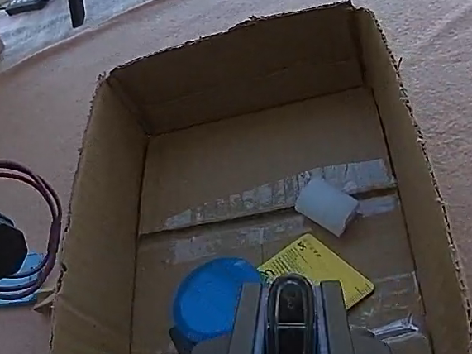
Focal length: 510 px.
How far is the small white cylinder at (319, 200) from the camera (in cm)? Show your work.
Physical size: about 3.3 cm
Edges: (300, 188), (351, 221)
Size in the image = sqrt((351 - 300)^2 + (221 - 188)^2) = 61 px
Depth = focal length * physical size / size in the image = 510 * 3.3 / 61 = 27.6 cm
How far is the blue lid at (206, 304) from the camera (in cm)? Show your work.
Physical size: about 4.7 cm
Edges: (186, 337), (236, 257)
Size in the image = sqrt((236 - 186)^2 + (337 - 257)^2) = 94 px
Depth = focal length * physical size / size in the image = 510 * 4.7 / 94 = 25.5 cm
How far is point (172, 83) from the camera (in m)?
0.312
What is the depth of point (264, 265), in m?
0.264
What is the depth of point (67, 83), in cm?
42.1
